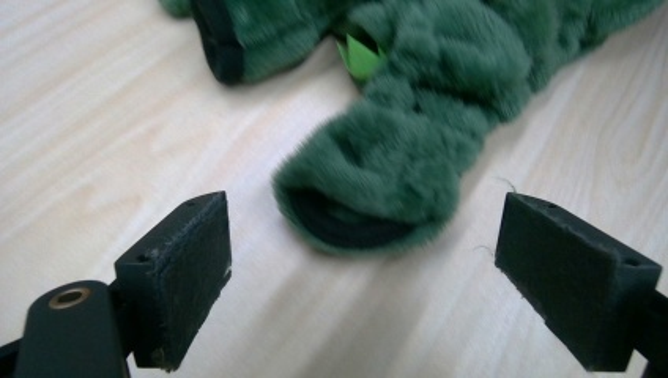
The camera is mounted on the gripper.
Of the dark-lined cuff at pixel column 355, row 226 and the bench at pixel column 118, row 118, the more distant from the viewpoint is the bench.
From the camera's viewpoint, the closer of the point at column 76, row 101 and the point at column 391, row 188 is the point at column 391, row 188.
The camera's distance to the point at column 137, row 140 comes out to 15.8 cm.
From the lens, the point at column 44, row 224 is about 14.0 cm away.
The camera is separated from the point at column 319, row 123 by 16.4 cm.
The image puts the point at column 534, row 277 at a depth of 7.1 cm.
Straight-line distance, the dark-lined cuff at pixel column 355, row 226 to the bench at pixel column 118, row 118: 12.7 cm.
